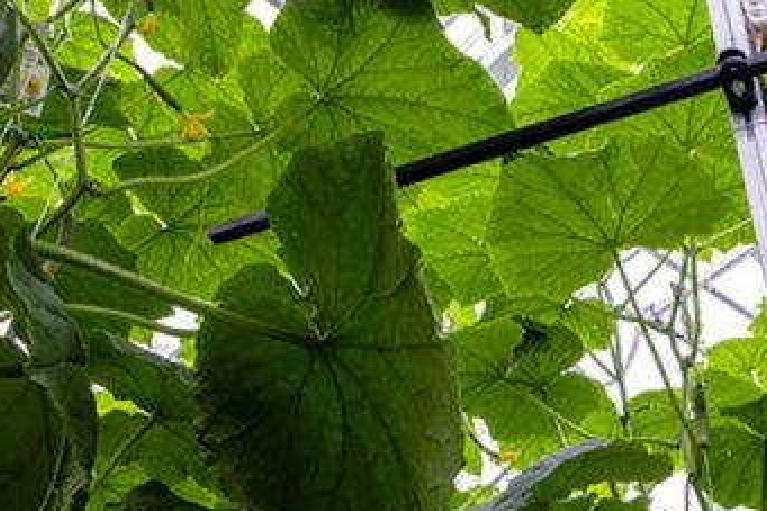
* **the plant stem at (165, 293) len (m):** 0.18
